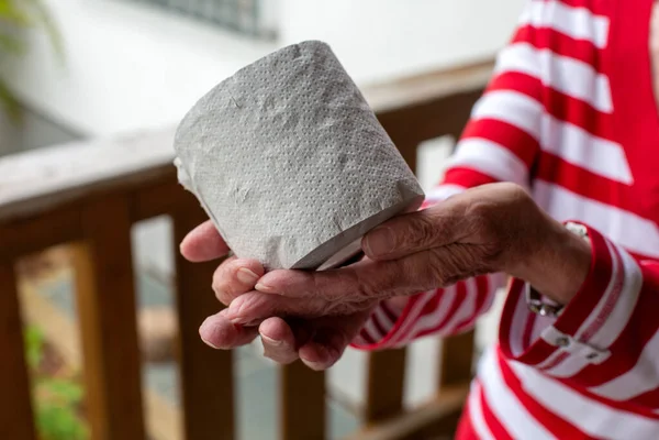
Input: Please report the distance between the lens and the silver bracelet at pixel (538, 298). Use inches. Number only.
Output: 26
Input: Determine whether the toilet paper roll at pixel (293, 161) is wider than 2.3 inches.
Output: yes
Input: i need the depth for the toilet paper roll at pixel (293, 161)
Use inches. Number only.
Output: 23
